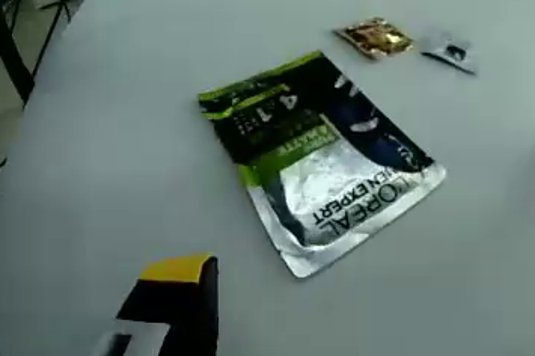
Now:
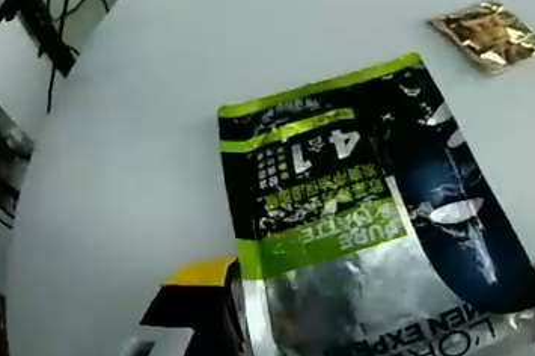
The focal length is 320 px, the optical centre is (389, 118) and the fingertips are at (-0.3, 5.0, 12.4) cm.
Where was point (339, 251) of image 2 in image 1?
[303, 154]
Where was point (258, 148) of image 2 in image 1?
[233, 114]
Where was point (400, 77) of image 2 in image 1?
[312, 64]
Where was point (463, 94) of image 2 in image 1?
[357, 71]
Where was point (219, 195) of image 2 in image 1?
[213, 144]
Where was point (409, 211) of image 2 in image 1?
[338, 128]
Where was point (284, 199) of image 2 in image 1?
[260, 136]
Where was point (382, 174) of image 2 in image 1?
[316, 113]
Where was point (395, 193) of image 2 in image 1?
[327, 121]
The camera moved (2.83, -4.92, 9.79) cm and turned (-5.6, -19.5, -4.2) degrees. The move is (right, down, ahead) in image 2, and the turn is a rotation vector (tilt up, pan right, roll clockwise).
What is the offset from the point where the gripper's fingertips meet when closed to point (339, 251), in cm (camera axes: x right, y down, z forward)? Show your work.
In image 1: (303, 154)
Lens distortion: small
With the camera's turn undone = (303, 154) rotated by (5.6, 19.5, 4.2) degrees = (413, 119)
Disparity in y = 119 − 251 = -132 px
Pixels from centre = 119 − 118 = 1 px
Depth = (focal length × move down − pixels from centre × move ahead) / disparity = (320 × (-4.92) − 1 × 9.79) / (-132) = (-1574.4 − 9.79) / (-132) = -1584.19 / (-132) = 12.0 cm
Right of the camera ≈ -2.0 cm
Down from the camera ≈ 5.4 cm
Offset = (right, down, depth) − fingertips = (-2.0, 5.4, 12.0) − (-0.3, 5.0, 12.4) = (-1.7, 0.4, -0.4) cm
Is that point where the fingertips would close? yes
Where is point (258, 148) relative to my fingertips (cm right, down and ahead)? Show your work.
In image 1: (233, 114)
Lens distortion: too large to triangulate
Estimated depth ≈ 15.0 cm
Right of the camera ≈ -6.6 cm
Down from the camera ≈ 1.5 cm
Offset = (right, down, depth) − fingertips = (-6.6, 1.5, 15.0) − (-0.3, 5.0, 12.4) = (-6.3, -3.5, 2.6) cm
Is that point where the fingertips would close? no
